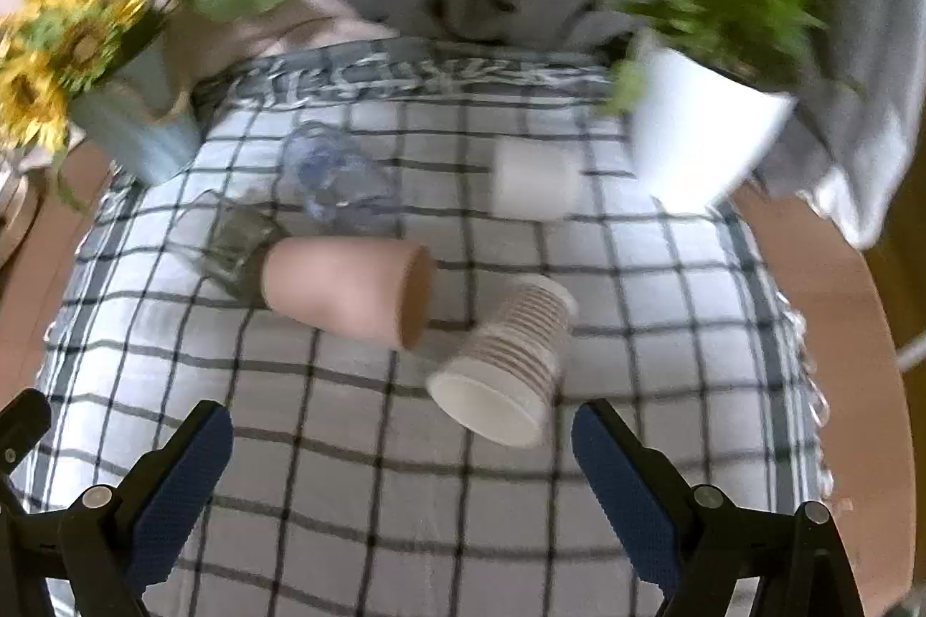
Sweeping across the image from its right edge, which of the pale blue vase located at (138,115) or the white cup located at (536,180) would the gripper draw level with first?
The white cup
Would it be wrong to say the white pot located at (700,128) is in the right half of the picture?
No
